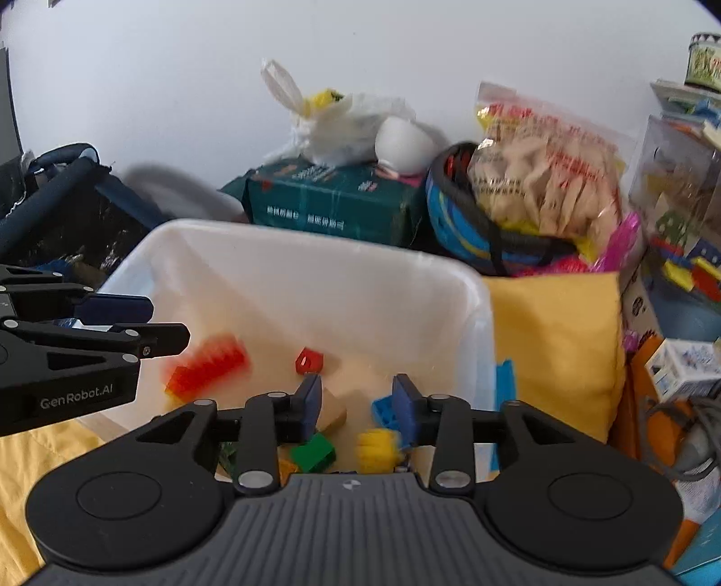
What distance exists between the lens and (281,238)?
0.238 m

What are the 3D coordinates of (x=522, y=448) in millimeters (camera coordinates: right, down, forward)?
(38, 33, 64)

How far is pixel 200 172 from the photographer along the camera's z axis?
0.761 m

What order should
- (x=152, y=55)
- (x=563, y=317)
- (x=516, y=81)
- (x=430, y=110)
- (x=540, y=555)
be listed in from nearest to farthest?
(x=540, y=555), (x=563, y=317), (x=516, y=81), (x=430, y=110), (x=152, y=55)

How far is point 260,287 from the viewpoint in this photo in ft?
0.904

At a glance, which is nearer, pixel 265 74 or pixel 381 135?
pixel 265 74

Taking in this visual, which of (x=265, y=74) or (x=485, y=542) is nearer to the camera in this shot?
(x=485, y=542)

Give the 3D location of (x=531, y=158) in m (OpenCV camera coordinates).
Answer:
(0.215, -0.179, 0.346)

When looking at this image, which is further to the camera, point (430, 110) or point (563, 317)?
point (430, 110)

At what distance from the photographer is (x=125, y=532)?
35 mm

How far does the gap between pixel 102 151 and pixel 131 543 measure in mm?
1329

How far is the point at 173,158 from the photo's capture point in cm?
76.1

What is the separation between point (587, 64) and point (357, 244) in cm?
47.5

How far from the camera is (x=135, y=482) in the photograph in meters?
0.047

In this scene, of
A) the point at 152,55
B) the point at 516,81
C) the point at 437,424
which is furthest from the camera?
the point at 152,55

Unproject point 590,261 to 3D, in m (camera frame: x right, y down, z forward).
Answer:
(0.288, -0.052, 0.340)

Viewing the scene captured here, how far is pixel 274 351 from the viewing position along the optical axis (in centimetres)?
32.4

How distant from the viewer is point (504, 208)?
357 mm

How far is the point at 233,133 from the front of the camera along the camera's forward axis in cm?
64.8

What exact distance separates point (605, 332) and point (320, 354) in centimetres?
28.1

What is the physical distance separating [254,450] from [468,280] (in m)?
0.181

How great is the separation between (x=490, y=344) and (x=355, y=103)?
40.1cm

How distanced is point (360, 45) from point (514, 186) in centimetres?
35.9
